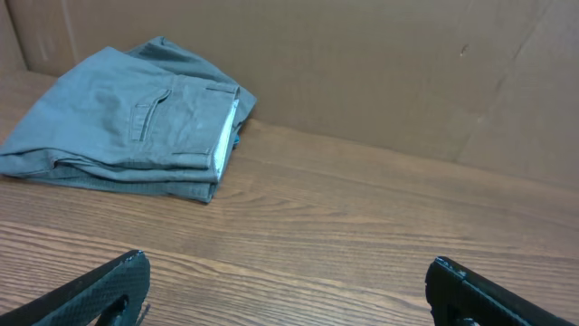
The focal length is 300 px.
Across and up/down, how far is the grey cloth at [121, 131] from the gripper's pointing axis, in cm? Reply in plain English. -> The in-plane displacement from the gripper axis to the grey cloth at [121, 131] amounts to 21.4 cm left and 5.4 cm down.
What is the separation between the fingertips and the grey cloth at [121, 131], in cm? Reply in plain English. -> The grey cloth is located 35.6 cm from the end effector's fingertips.
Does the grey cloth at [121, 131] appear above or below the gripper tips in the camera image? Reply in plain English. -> The grey cloth at [121, 131] appears above the gripper tips in the camera image.
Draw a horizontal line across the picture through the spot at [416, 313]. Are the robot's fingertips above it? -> Yes.
